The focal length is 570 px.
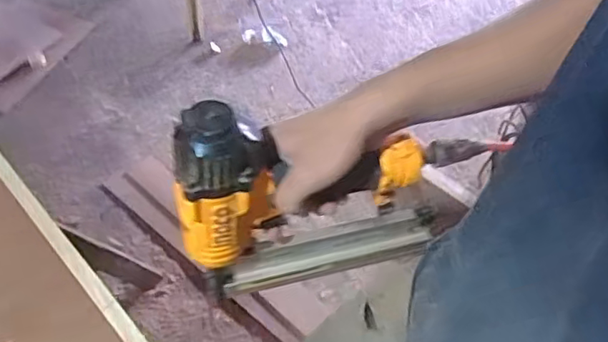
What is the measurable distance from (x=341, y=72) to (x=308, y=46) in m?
0.175

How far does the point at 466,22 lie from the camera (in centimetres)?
221.3

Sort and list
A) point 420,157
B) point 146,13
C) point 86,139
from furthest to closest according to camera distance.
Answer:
point 146,13 > point 86,139 > point 420,157

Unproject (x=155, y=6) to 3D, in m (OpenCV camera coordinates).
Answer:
(-0.576, -0.637, 2.230)

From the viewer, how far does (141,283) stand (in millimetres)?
1469

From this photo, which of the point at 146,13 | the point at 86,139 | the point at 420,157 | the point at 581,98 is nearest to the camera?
the point at 581,98

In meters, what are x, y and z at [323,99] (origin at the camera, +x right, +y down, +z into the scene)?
(0.066, -0.238, 1.919)

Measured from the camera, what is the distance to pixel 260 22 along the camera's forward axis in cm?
214.5

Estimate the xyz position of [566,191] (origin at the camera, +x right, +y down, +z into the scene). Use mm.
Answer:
(145, 11, 316)

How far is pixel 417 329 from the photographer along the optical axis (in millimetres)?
495

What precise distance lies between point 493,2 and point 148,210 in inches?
61.34

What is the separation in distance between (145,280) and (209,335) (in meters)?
0.215

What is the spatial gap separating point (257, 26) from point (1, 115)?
91.8 cm

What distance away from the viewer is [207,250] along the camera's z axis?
459mm

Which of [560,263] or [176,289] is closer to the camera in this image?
[560,263]

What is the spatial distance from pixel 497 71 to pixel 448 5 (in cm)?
195.9

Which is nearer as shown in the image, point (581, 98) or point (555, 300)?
point (581, 98)

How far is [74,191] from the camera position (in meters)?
1.677

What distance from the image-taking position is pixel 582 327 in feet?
1.076

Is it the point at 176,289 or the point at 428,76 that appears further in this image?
the point at 176,289

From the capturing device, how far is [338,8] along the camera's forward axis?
7.324 feet

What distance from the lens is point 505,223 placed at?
363 millimetres

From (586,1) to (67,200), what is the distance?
153.9 centimetres
